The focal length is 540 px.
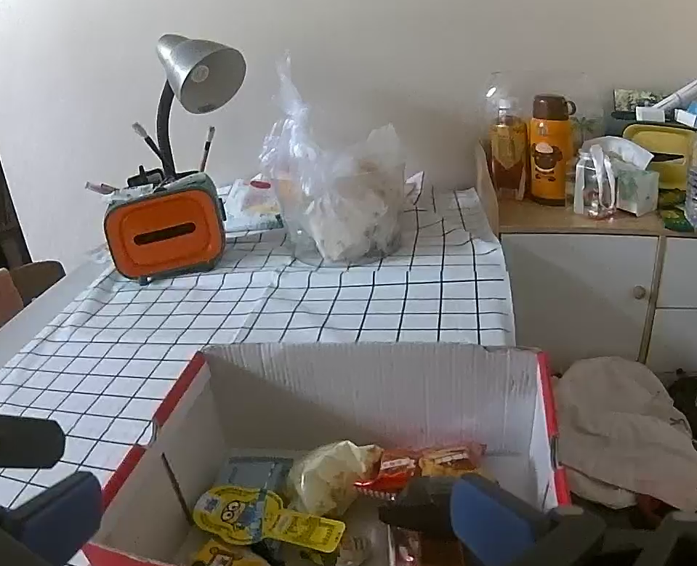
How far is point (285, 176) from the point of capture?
2.672 feet

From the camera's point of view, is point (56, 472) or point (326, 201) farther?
point (326, 201)

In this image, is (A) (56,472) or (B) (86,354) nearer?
(A) (56,472)

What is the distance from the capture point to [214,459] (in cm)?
45.8

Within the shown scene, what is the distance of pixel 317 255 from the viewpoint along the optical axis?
88.9cm

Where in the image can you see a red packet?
(424, 463)

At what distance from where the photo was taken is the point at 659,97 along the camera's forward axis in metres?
1.003

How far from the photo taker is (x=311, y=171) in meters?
0.703

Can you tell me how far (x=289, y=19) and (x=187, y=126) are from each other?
359mm

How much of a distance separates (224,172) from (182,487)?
39.01 inches

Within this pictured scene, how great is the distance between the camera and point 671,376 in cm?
90.7

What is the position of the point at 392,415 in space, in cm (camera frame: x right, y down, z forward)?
(3.8, 11.1, 44.6)

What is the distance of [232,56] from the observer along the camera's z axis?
0.914 meters

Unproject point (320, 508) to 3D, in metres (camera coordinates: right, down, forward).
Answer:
(-0.018, 0.163, 0.370)

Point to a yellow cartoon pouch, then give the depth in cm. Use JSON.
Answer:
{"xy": [253, 515], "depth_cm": 37.1}

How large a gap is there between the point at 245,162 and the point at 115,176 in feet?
1.198

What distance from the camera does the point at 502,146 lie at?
951mm

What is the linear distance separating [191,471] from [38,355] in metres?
0.443

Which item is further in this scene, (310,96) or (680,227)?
(310,96)
